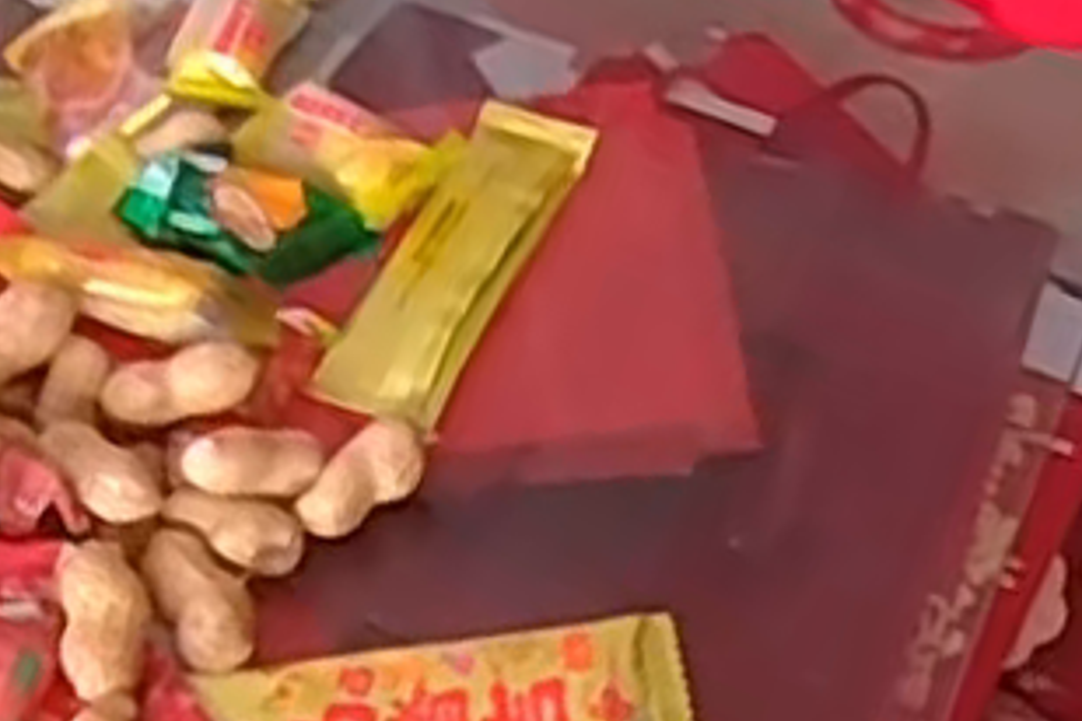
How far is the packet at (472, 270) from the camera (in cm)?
47.5
